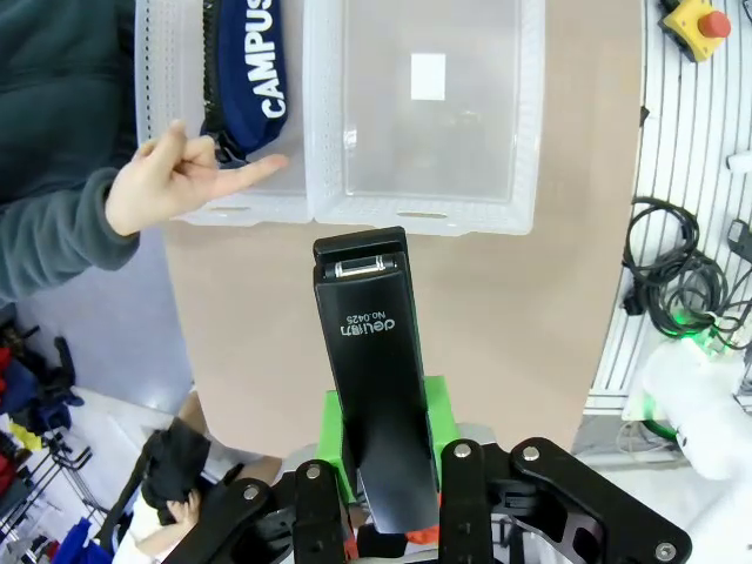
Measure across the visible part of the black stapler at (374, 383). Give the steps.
True span ≈ 2.8 cm
Edge pixels: (337, 388), (423, 377)
Apparent span = √((423 − 337)² + (388 − 377)²) = 87 px
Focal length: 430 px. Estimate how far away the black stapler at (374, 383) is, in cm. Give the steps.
Depth = focal length × true span ÷ apparent span = 430 × 2.8 ÷ 87 = 13.8 cm
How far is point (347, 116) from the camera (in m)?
0.443
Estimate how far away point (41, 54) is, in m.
0.363
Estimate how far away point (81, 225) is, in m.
0.320
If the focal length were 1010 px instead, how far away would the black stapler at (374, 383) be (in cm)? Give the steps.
Depth = focal length × true span ÷ apparent span = 1010 × 2.8 ÷ 87 = 32.5 cm
